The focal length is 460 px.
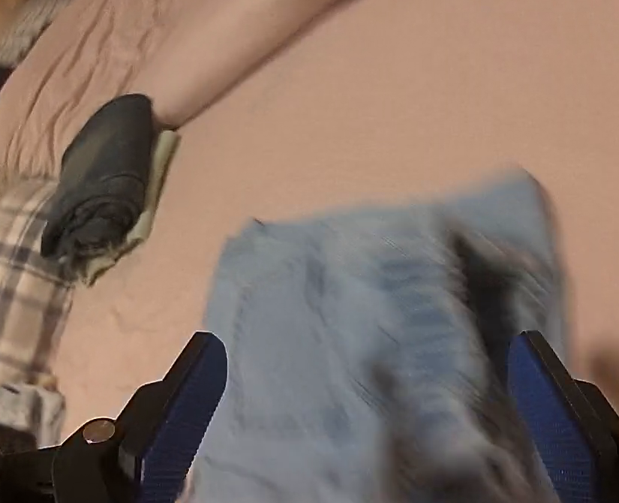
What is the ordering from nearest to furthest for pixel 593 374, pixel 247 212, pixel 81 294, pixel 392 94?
pixel 593 374
pixel 392 94
pixel 247 212
pixel 81 294

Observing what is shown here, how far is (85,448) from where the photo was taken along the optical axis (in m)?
0.07

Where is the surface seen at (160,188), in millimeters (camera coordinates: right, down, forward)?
(-178, -71, 535)

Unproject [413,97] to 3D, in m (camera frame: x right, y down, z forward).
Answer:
(0.057, -0.087, 0.249)

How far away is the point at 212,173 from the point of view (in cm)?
42.6

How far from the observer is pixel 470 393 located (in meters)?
0.14

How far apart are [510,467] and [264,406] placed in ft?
0.40

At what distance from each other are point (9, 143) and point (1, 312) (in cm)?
36.1

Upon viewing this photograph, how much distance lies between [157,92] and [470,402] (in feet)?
1.75

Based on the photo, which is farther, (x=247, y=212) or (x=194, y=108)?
(x=194, y=108)

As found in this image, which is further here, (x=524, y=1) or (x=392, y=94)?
(x=392, y=94)

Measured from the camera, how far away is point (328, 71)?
337 millimetres

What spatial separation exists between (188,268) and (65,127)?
1.859 feet

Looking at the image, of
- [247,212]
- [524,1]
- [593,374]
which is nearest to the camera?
[593,374]

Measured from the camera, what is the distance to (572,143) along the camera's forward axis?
161mm

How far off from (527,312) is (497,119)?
0.313 feet

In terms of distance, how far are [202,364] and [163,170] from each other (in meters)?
0.48

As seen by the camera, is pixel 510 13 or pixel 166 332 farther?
pixel 166 332

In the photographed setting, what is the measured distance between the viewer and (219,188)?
1.306 ft

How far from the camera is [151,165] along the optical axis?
530mm

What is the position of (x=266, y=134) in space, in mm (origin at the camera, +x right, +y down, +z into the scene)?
(-36, -94, 372)

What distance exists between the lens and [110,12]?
846 millimetres

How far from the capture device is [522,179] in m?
0.17
